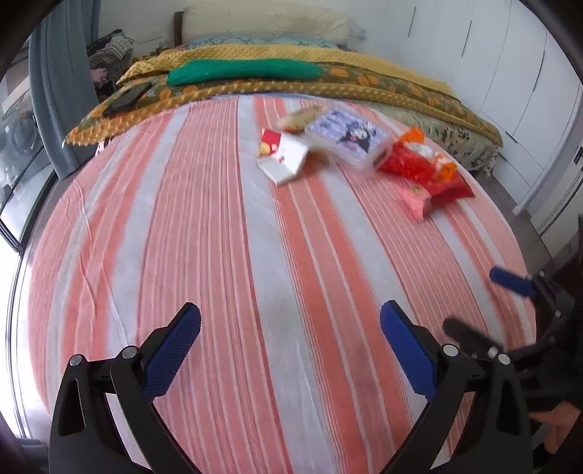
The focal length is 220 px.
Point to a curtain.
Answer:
(54, 91)

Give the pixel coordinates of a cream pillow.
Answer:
[265, 22]

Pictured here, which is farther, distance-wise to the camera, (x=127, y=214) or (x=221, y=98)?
(x=221, y=98)

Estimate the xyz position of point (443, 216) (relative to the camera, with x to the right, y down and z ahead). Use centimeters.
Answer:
(17.8, -3.2, 21.6)

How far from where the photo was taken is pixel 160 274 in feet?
0.459

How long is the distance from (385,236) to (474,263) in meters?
0.119

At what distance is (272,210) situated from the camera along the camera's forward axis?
187 mm

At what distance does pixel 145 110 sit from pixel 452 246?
539mm

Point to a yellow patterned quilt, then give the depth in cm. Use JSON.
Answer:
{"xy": [291, 84], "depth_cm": 40.5}

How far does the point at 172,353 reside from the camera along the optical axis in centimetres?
7.6

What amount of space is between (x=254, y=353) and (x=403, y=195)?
19.9 cm

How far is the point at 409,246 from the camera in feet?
0.596

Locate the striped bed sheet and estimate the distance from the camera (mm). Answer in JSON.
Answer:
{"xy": [254, 255], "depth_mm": 159}

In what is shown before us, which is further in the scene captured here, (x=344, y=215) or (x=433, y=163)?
(x=433, y=163)

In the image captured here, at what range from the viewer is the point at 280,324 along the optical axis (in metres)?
0.132

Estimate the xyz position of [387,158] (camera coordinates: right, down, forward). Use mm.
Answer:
(110, -98, 225)

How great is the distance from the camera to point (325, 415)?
0.100 metres

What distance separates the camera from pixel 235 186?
0.658 feet

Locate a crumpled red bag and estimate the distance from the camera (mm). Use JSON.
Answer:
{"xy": [407, 164], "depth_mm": 223}

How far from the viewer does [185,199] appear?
0.610 ft

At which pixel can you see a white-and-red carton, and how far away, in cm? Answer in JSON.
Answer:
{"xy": [284, 156], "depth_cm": 21.6}

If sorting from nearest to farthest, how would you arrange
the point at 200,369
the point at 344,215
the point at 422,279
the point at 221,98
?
1. the point at 200,369
2. the point at 422,279
3. the point at 344,215
4. the point at 221,98

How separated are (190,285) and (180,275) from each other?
11mm
